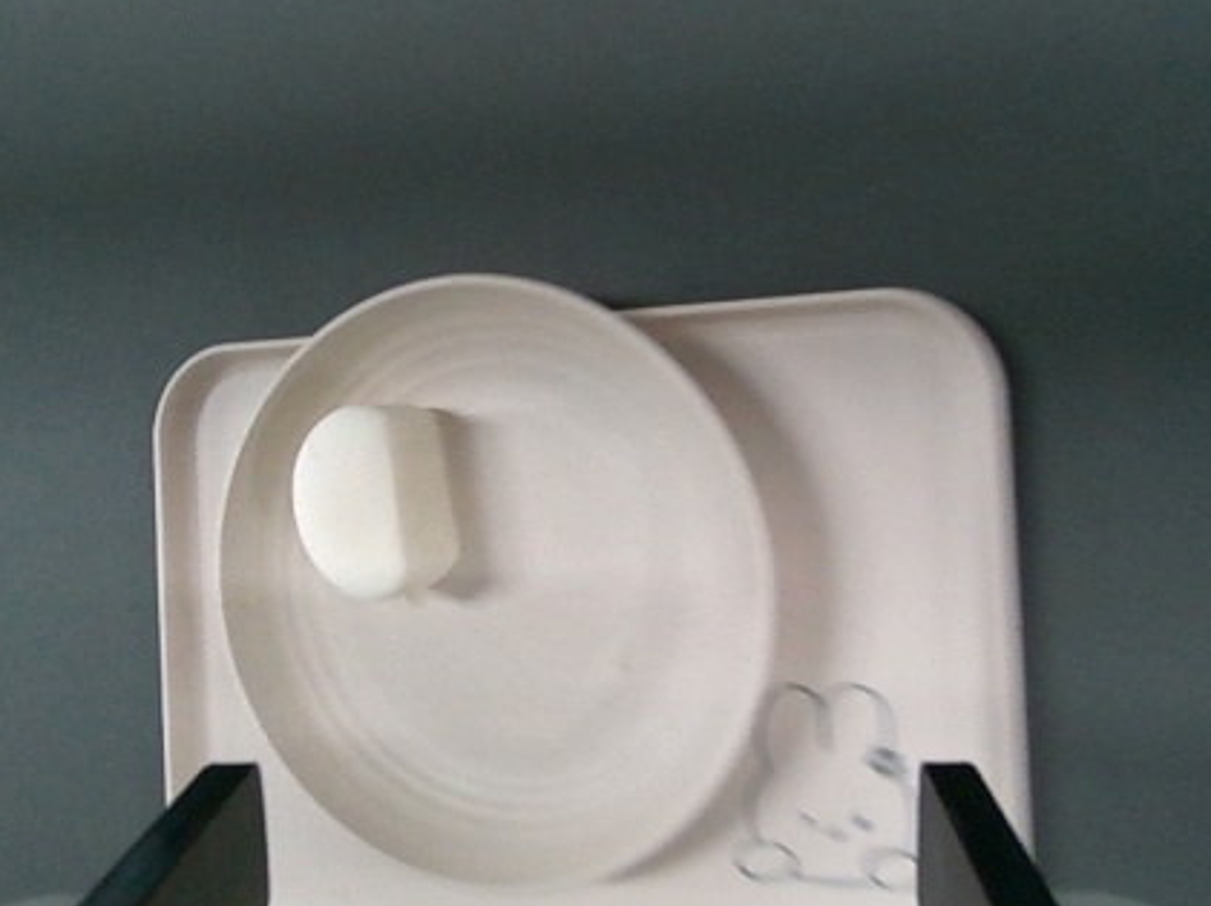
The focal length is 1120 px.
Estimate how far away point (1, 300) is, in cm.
45.7
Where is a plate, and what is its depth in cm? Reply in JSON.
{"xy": [524, 723], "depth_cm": 38.2}
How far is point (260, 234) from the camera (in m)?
0.42
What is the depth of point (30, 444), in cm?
45.2
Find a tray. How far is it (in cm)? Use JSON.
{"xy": [861, 398], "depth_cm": 34.8}
